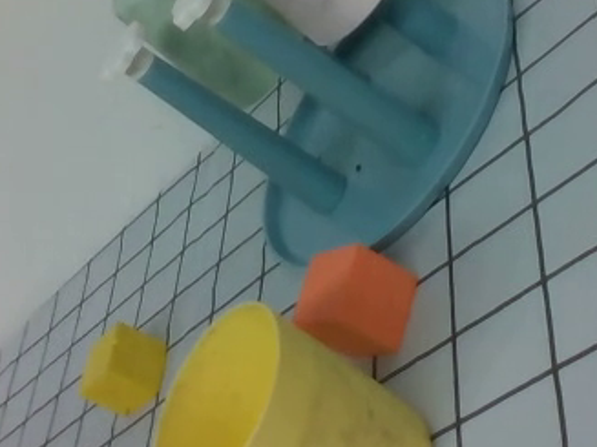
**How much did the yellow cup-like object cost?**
Can't tell from the photo.

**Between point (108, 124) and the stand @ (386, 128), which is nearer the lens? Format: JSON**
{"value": "stand @ (386, 128)"}

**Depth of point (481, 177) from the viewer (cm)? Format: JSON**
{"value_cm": 43}

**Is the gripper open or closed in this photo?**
No gripper fingers can be clearly made out, so I can't tell whether it's open or closed.

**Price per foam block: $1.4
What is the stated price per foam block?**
The stated price is $1.4 per foam block.

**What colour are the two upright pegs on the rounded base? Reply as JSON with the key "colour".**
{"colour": "blue"}

